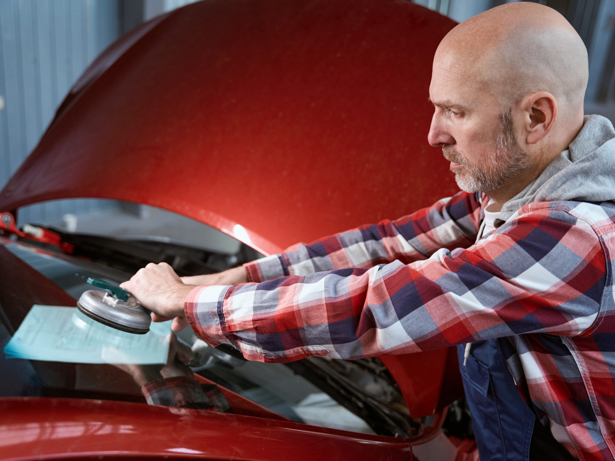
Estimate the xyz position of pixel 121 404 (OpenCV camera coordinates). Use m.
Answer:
(-0.26, 0.25, 0.72)

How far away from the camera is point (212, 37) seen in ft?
5.17

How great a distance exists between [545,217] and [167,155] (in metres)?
0.97

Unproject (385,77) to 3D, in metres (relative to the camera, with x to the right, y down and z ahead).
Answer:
(0.21, -0.40, 1.34)

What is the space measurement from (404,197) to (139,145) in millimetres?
738

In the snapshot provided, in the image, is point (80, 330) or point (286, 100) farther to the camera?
point (286, 100)

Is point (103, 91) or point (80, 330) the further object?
point (103, 91)

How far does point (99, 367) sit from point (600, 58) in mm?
10048

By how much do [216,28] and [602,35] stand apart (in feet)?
28.9

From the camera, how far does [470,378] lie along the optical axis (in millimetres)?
1004

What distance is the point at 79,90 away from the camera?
1.75 metres

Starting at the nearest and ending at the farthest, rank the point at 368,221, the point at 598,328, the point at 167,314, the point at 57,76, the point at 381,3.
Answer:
the point at 598,328 < the point at 167,314 < the point at 368,221 < the point at 381,3 < the point at 57,76

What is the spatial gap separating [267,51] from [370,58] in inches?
12.1

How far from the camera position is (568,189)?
2.64ft

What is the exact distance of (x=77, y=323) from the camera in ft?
3.21

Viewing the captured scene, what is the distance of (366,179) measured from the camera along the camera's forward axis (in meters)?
1.26

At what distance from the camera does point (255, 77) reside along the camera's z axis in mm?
1436

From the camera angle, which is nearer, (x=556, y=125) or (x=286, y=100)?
(x=556, y=125)

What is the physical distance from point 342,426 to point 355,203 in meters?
0.52

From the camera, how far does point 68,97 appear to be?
1.79 m

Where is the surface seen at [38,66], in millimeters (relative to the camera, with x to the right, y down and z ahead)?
(-1868, -1141, 3534)

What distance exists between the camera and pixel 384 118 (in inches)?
51.1

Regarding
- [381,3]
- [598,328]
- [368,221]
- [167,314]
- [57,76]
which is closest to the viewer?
[598,328]
